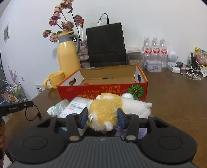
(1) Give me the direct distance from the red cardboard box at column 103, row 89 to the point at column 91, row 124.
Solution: I'd say 192 millimetres.
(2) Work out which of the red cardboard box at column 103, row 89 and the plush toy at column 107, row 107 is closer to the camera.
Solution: The plush toy, it seems.
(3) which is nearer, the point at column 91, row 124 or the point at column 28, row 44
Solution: It looks like the point at column 91, row 124 is nearer.
